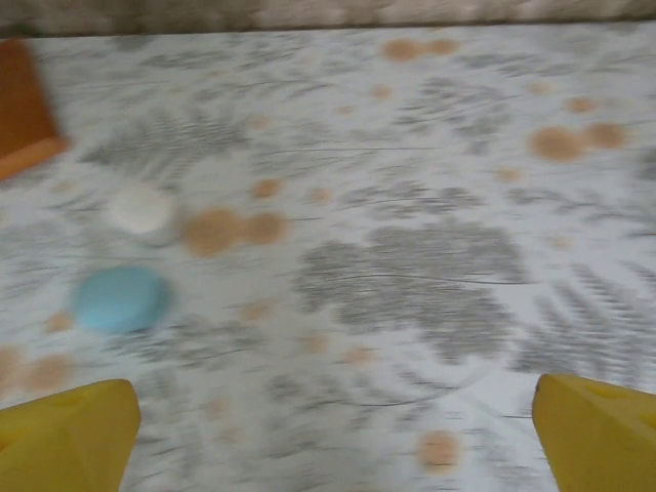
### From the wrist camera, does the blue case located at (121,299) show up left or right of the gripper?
Left

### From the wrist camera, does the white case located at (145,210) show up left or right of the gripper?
Left

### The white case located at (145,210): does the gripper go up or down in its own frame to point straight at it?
Down

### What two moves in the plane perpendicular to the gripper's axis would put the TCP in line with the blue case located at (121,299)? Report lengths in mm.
Left: 135 millimeters, then down: 68 millimeters

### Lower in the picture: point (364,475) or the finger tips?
Point (364,475)

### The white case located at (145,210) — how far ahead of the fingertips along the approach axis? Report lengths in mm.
208 millimeters

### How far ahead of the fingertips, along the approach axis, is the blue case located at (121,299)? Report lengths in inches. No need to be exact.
6 inches

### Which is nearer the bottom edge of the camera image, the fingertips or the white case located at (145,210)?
The fingertips

